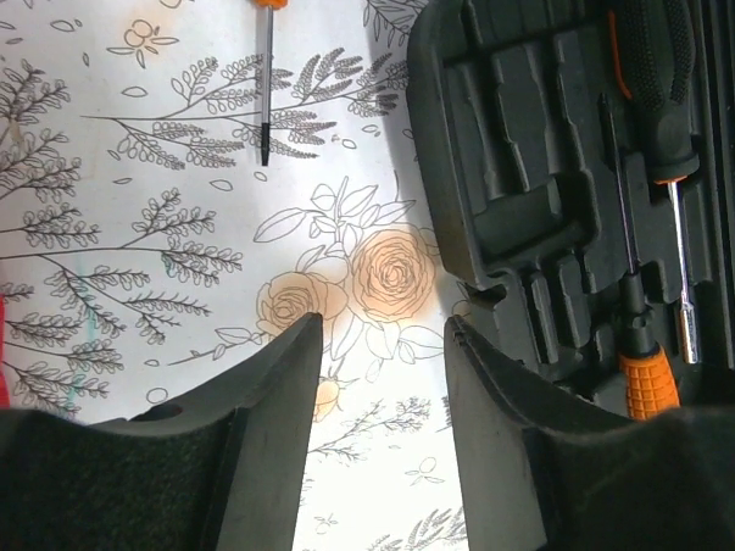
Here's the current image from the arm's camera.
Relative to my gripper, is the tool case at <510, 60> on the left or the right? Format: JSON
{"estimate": "right"}
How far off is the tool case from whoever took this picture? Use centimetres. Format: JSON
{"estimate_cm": 16.8}
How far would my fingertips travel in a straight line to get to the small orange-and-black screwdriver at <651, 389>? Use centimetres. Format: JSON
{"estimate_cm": 15.2}
